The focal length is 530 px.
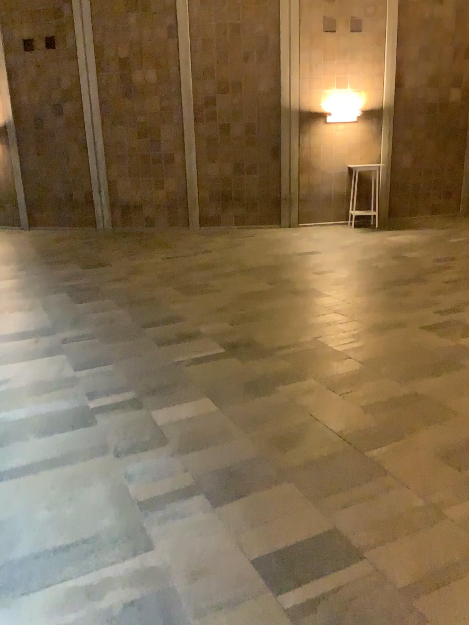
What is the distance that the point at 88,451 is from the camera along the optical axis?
2863 mm

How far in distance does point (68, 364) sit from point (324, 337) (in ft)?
6.90

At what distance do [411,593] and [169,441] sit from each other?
58.1 inches

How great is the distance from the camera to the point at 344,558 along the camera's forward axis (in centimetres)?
206

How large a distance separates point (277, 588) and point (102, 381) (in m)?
2.19

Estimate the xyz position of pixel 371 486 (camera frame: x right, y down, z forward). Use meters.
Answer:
(0.64, 0.82, 2.49)

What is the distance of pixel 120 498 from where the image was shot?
2456mm

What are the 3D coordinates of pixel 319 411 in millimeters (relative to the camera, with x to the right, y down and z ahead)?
(518, 606, 3230)

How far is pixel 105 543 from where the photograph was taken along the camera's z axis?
7.14ft

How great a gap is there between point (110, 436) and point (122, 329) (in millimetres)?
1934

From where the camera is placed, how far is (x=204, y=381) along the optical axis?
3.72 metres

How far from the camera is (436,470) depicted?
2573 mm

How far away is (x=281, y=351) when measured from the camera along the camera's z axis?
4.19m

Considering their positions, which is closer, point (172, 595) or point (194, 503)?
point (172, 595)

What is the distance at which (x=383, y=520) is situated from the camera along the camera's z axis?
2257mm

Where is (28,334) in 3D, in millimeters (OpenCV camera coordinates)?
(-1869, 200, 4780)

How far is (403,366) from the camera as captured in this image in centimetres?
385

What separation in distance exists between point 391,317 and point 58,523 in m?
3.58

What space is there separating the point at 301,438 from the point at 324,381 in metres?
0.79
